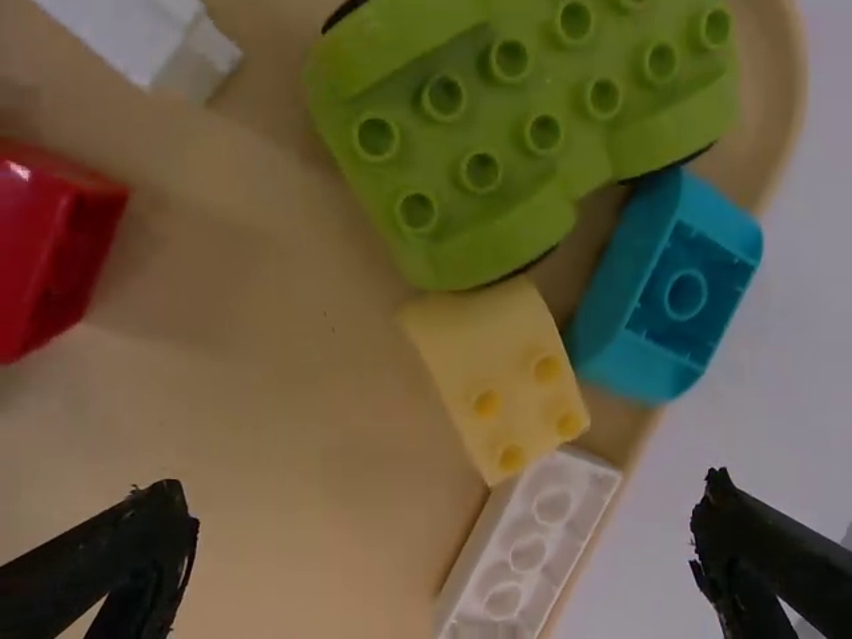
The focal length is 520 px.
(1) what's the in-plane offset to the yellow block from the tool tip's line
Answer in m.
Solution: right 0.013 m, up 0.009 m
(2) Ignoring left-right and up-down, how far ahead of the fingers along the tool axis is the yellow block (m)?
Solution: ~0.035 m
